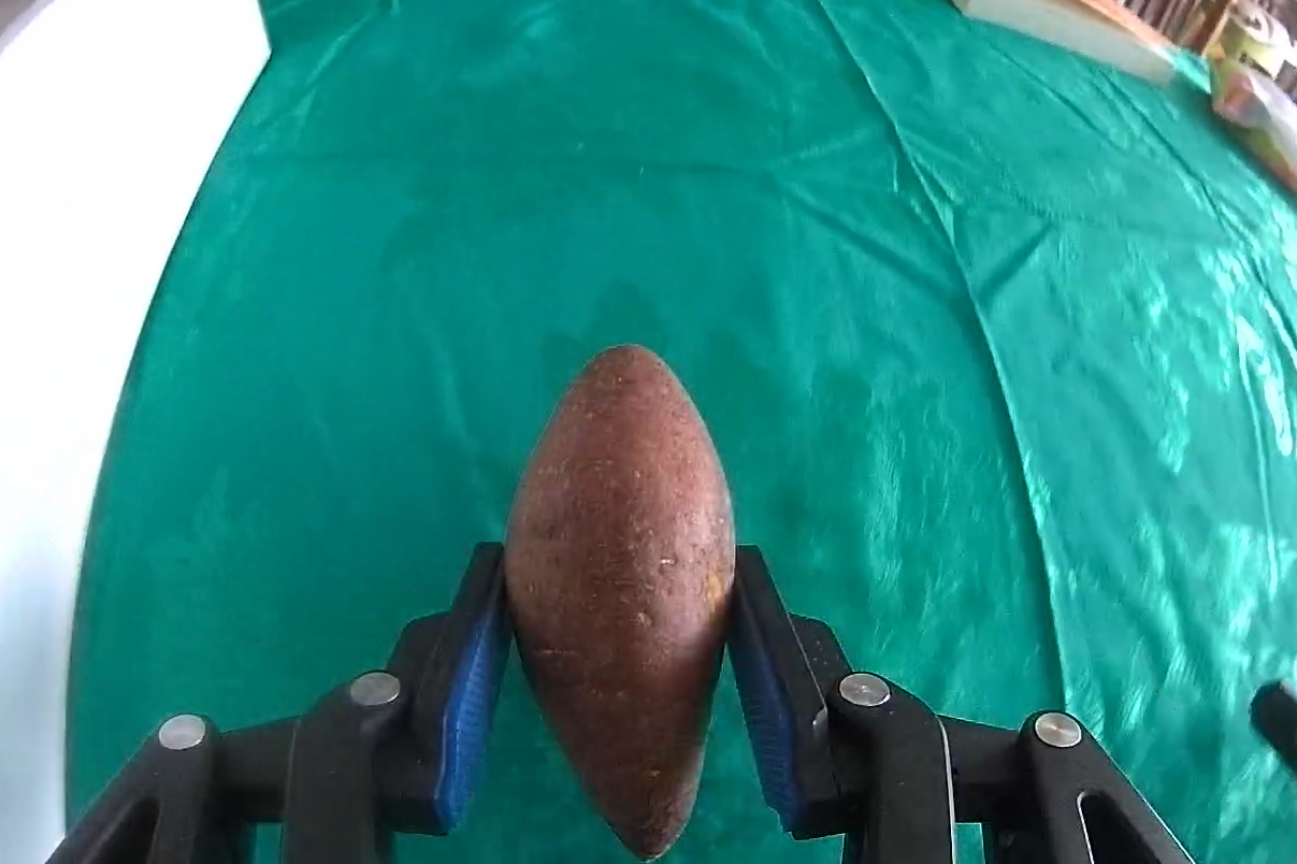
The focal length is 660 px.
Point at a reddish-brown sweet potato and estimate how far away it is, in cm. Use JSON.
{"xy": [619, 556], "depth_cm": 9.5}
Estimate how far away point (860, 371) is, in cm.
17.6
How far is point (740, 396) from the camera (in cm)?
16.9
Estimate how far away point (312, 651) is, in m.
0.128
